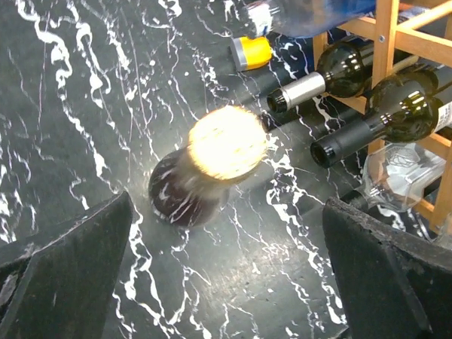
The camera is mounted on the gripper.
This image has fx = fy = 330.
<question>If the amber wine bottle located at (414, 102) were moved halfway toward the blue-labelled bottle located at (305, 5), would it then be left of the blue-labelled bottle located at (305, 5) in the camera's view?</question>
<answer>No.</answer>
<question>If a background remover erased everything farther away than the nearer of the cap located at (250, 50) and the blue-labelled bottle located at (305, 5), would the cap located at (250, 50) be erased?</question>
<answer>Yes.</answer>
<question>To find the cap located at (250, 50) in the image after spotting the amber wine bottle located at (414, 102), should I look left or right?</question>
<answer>Left.</answer>
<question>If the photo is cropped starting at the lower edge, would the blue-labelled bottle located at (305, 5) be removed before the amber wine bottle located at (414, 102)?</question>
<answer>No.</answer>
